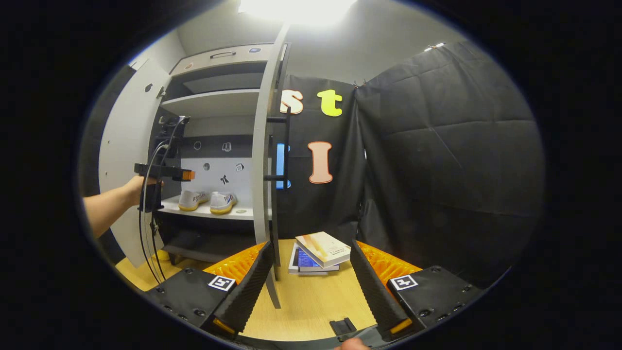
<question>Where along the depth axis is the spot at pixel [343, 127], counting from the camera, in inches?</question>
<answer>Maybe 41.6in.</answer>
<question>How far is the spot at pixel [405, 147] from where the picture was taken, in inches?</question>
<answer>26.0in, roughly.</answer>
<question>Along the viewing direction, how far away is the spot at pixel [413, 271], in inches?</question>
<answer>I'd estimate 3.0in.</answer>
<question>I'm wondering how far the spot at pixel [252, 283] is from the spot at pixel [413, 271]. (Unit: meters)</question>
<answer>It's about 0.116m.</answer>
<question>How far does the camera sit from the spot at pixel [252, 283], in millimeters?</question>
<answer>The depth is 81mm.</answer>
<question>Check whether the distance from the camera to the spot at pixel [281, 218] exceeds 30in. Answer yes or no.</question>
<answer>Yes</answer>
